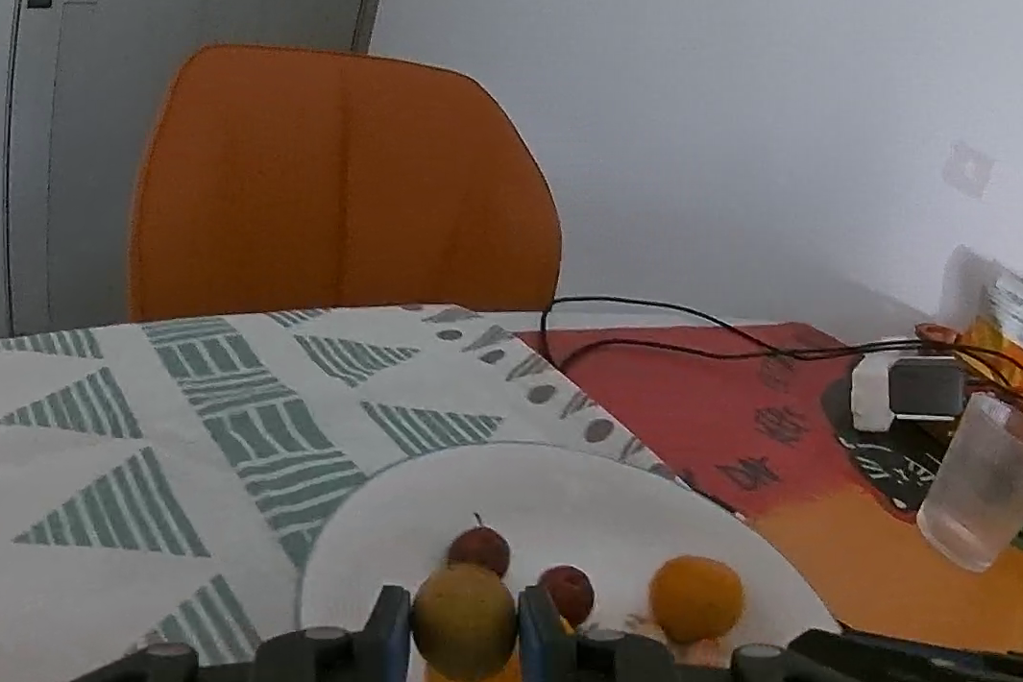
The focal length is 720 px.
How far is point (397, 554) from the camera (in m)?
0.257
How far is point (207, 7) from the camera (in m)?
1.258
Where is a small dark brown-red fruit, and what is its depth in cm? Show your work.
Location: (573, 588)
Edge pixels: (553, 566), (588, 616)
Size in the image = sqrt((588 - 553)^2 + (616 - 566)^2) = 61 px
True size ≈ 2.3 cm
Distance from the camera = focal length * true size / size in the image = 720 * 2.3 / 61 = 27.1 cm
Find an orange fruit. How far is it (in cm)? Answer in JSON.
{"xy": [696, 592], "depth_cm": 26.2}
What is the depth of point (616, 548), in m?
0.301
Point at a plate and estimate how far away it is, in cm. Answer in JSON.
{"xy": [596, 514], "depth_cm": 30.8}
